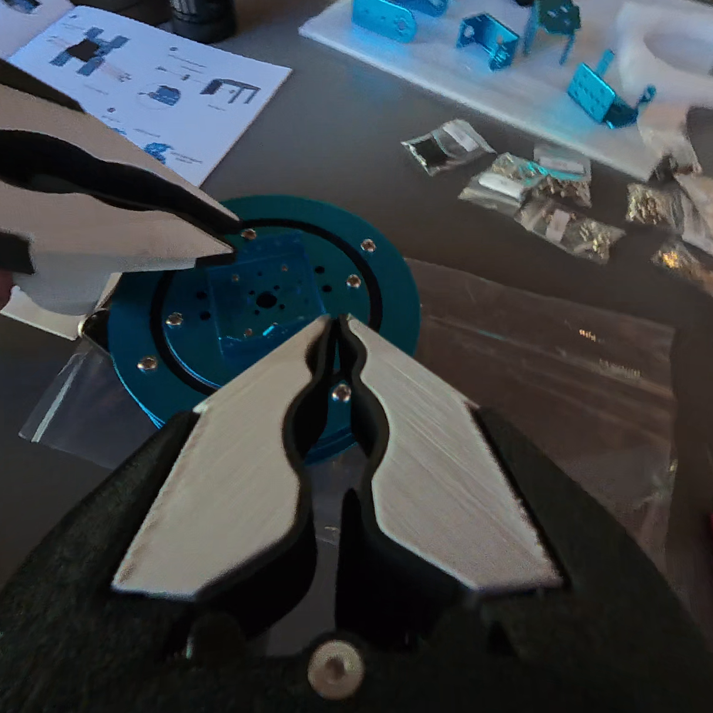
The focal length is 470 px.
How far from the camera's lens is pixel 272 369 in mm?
107

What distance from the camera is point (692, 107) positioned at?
397mm

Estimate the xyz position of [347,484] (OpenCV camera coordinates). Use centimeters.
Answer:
(-0.5, 6.1, 22.5)

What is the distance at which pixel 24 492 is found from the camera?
215 millimetres

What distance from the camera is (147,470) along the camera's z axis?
80 mm

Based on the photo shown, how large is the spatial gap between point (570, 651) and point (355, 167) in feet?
1.086

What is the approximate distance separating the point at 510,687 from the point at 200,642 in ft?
0.117

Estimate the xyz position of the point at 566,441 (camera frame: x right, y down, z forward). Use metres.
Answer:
(0.106, 0.044, 0.243)

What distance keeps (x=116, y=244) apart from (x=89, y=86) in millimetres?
305

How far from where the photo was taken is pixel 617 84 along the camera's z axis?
401mm

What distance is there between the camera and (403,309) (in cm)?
18.7

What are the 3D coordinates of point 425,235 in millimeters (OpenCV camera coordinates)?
(44, -78, 310)

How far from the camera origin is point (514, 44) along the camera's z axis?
15.36 inches

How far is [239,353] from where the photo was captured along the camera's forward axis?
0.170 m

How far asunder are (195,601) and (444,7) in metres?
0.512

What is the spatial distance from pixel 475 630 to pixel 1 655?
57mm

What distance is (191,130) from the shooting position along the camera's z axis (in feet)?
1.147
